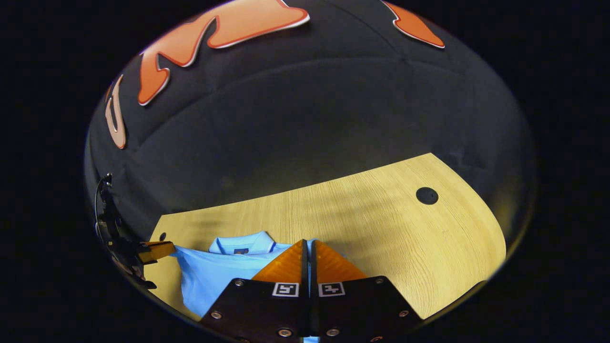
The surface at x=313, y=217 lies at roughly 287 millimeters from the camera.
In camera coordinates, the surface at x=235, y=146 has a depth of 250 millimeters.
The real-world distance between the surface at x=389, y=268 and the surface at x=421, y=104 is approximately 341 millimeters.
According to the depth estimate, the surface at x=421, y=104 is 205 millimeters from the camera.
